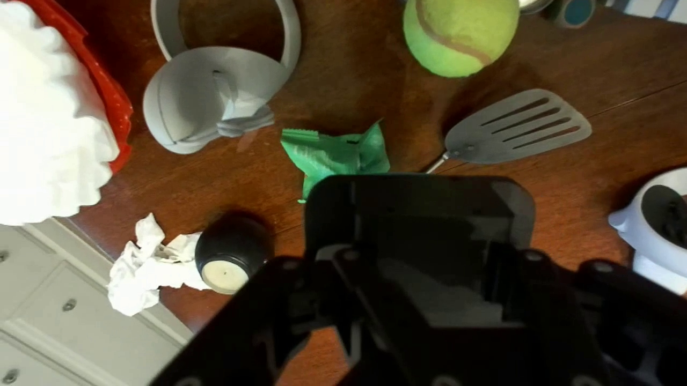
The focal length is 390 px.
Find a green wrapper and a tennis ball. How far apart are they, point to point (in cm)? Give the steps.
Green wrapper: at (338, 153), depth ≈ 29.1 cm
Tennis ball: at (461, 34), depth ≈ 20.2 cm
Gap across the image ≈ 8.3 cm
Depth gap = 29.1 - 20.2 = 8.9 cm
Total distance = sqrt(gap across the image^2 + depth gap^2) = sqrt(8.3^2 + 8.9^2) = 12.2 cm
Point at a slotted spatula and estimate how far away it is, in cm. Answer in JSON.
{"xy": [518, 128], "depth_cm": 26.7}
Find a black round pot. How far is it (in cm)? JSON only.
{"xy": [236, 252], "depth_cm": 32.6}
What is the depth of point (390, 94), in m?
0.294
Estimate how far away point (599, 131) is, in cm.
29.8
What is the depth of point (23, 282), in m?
1.282
